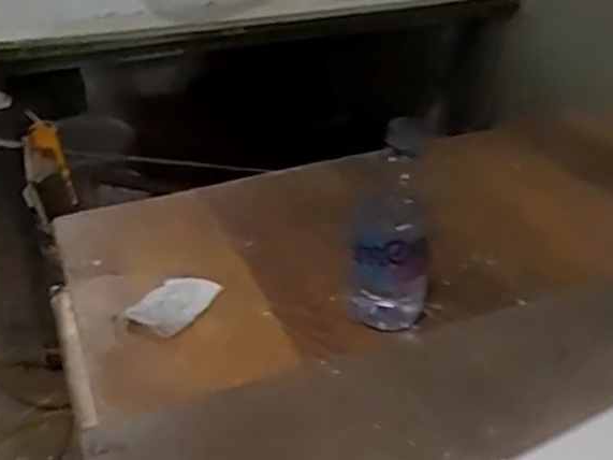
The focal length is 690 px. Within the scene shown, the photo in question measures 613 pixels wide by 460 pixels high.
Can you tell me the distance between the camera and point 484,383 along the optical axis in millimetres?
559

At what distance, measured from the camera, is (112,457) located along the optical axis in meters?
0.489

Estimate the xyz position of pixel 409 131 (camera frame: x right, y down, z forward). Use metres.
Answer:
(0.081, -0.078, 0.546)

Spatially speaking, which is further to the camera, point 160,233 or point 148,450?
point 160,233

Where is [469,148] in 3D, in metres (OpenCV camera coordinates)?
(0.197, -0.098, 0.840)

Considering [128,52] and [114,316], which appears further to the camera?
[128,52]

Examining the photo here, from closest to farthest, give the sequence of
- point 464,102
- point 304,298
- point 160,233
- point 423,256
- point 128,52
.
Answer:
point 423,256
point 304,298
point 160,233
point 128,52
point 464,102

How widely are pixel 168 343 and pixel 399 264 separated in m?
0.208

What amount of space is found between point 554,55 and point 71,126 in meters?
1.208

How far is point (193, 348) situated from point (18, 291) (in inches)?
47.36

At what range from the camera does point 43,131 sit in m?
1.268

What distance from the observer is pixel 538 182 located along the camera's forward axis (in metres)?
0.830

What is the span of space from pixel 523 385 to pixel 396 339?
0.363 ft

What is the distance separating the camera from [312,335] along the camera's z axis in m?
0.610

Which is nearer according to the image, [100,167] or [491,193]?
[491,193]

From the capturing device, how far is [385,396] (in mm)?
555

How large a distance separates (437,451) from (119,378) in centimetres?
25.3

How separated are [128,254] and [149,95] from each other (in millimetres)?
1059

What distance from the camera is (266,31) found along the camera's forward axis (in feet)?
4.384

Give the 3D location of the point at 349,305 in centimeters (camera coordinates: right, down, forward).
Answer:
(4.0, 7.1, 64.2)

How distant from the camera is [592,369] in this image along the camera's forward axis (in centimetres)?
58.2

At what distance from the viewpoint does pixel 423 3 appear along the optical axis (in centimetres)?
151.9

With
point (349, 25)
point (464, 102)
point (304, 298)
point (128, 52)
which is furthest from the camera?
point (464, 102)
